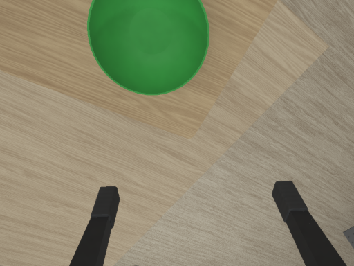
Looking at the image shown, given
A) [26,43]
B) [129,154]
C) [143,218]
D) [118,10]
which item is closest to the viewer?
[118,10]

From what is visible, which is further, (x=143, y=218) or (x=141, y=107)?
(x=143, y=218)

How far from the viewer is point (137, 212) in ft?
2.217

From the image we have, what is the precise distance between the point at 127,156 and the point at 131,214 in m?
0.224

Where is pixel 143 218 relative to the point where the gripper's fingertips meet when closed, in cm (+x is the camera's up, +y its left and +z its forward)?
(-22.5, 11.2, 56.2)

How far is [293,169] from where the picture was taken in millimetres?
1600

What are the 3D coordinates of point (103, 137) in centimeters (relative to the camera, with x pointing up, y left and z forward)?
(-0.9, 16.6, 51.7)

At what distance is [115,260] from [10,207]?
15.39 inches

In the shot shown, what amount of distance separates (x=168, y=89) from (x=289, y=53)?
23.7 cm

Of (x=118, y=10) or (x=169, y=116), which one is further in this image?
(x=169, y=116)

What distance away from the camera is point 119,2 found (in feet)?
1.163

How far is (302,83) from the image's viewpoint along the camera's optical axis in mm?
1235

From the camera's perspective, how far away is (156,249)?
211.2 centimetres

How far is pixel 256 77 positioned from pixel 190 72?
14.7 centimetres

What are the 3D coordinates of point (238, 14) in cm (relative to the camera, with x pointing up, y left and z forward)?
(19.9, -10.4, 38.6)

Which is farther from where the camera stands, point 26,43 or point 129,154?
point 129,154

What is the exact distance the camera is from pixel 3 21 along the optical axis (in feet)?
1.240

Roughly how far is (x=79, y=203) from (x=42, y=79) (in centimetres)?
36.2

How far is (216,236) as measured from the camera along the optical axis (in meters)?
2.030

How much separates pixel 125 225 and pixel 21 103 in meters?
0.446

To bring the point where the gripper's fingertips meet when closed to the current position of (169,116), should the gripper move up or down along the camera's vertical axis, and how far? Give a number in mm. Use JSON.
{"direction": "up", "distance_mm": 67}

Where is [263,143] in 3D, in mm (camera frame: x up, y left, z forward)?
(-64, -550, 1456)

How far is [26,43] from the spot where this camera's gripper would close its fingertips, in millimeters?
425

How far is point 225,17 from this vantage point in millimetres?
388

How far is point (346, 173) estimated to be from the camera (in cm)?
164.6

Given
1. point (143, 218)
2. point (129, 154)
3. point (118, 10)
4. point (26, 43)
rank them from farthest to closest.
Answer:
point (143, 218) > point (129, 154) > point (26, 43) > point (118, 10)
